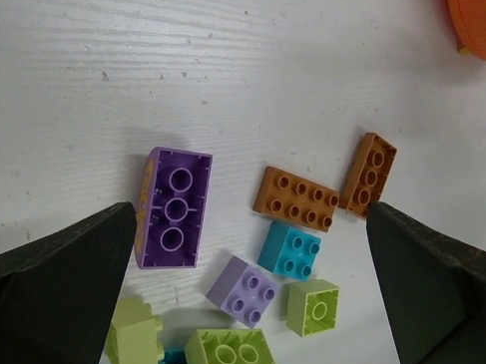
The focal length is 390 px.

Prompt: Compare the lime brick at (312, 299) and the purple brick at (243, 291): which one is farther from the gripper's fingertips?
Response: lime brick

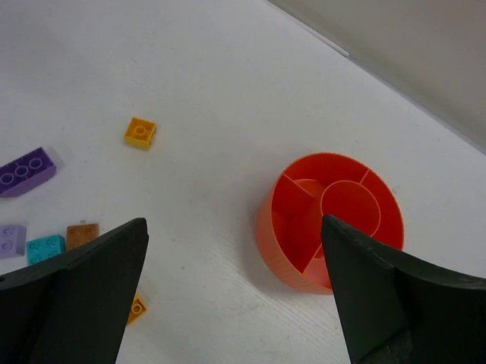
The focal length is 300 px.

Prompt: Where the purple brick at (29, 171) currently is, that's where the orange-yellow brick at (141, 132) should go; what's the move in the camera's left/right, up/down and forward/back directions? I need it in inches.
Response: 4.6 to the left, 2.1 down, 1.7 back

